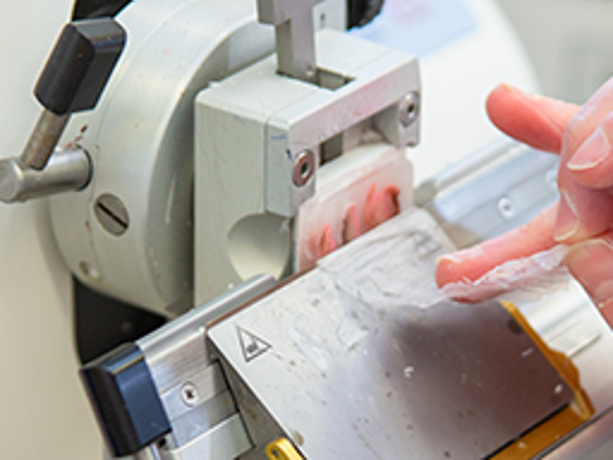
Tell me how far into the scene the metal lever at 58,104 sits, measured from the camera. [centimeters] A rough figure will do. Approx. 57 centimeters
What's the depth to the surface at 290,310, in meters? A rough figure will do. Approx. 0.61 meters
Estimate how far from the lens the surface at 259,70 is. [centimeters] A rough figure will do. Approx. 64 centimeters
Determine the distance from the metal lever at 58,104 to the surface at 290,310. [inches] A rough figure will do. Approx. 4 inches
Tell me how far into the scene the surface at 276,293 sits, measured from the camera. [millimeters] Approx. 615 millimeters
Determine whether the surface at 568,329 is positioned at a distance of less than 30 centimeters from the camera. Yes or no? No
